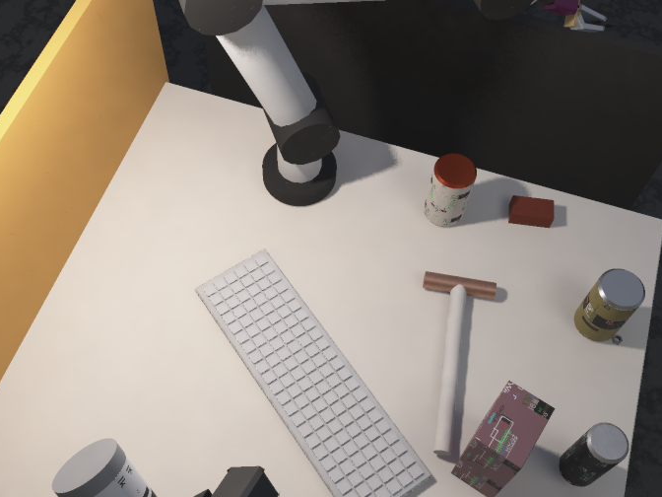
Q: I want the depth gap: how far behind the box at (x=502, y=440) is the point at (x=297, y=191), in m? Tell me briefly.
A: It's 0.3 m deeper.
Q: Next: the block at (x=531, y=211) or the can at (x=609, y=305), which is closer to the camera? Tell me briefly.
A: That would be the can.
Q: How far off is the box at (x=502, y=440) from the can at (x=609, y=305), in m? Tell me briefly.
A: approx 0.3 m
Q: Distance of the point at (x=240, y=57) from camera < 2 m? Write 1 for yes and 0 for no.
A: 1
